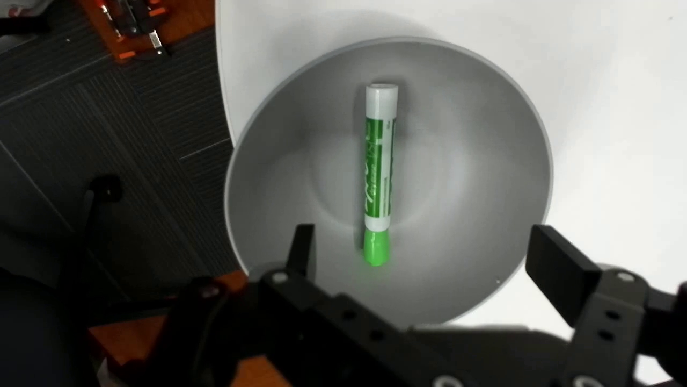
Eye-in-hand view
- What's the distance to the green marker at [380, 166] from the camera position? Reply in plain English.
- Depth: 0.239 m.
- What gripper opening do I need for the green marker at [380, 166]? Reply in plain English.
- It's about 0.016 m across.
